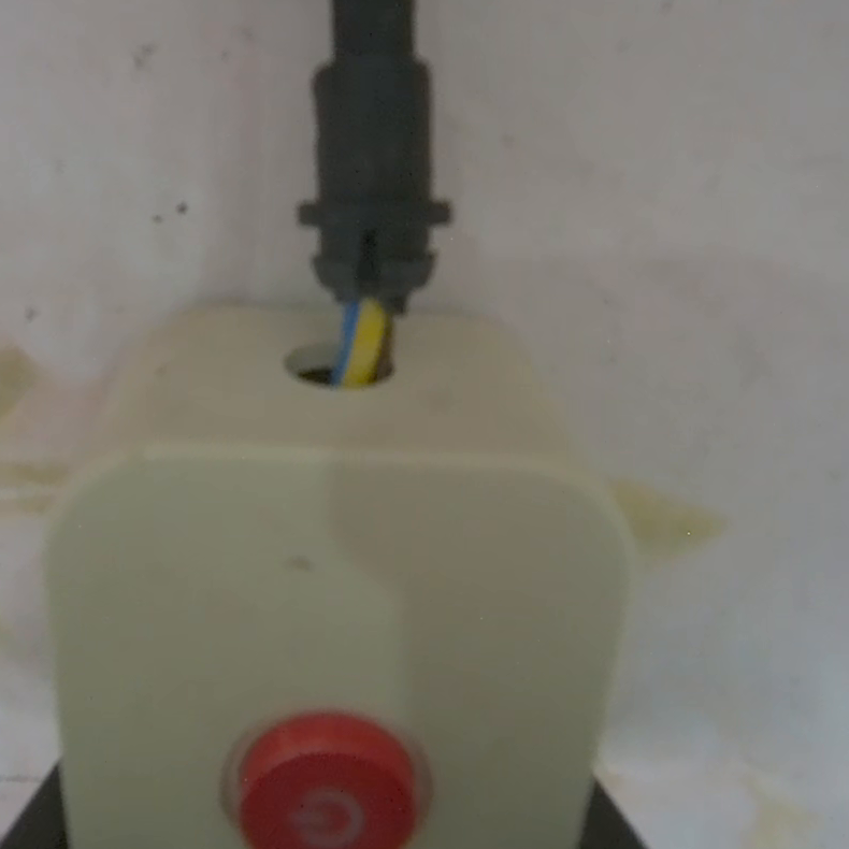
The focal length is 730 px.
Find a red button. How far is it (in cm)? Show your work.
Pixel: (329, 779)
Edge pixels: (236, 796), (417, 796)
Apparent span = 417 - 236 = 181 px
True span ~ 1.6 cm
Distance = focal length * true span / apparent span = 730 * 1.6 / 181 = 6.5 cm
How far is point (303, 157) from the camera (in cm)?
7.7
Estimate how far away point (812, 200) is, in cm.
7.6
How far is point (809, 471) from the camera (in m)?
0.086
